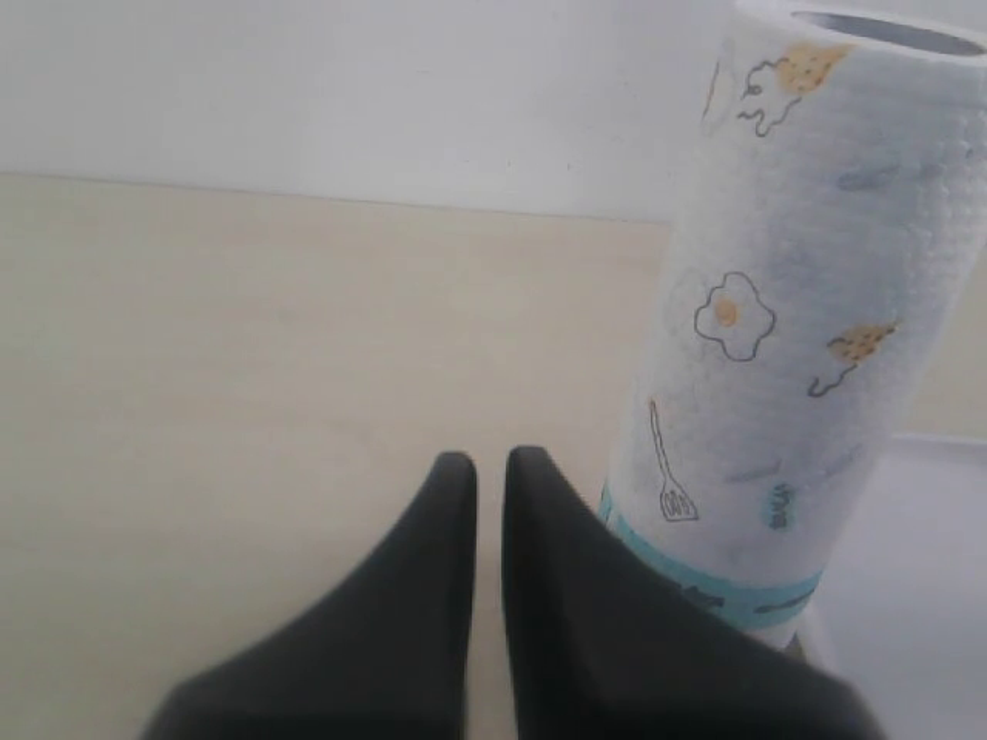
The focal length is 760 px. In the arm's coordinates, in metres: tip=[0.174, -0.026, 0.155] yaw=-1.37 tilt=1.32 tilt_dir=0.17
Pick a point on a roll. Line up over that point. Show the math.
Roll: at (787, 339)
Where the gripper would land: below the image
Error right in the image ≈ 0.080 m
Error up in the image ≈ 0.085 m
Image right, in the arm's axes = (cos(yaw), sin(yaw)) = (cos(-1.37), sin(-1.37)) = (0.199, -0.980)
Image up, in the arm's axes = (-sin(yaw), cos(yaw)) = (0.980, 0.199)
Move = error right · image right + error up · image up = 0.080 · (0.199, -0.980) + 0.085 · (0.980, 0.199) = (0.099, -0.061) m
Target = tip + move = (0.174, -0.026) + (0.099, -0.061) = (0.273, -0.087) m
Length of the move = √(0.099² + (-0.061)²) = 0.116 m
Lined up before the move (within 0.02 m)? 0.116 ≥ 0.02, so no
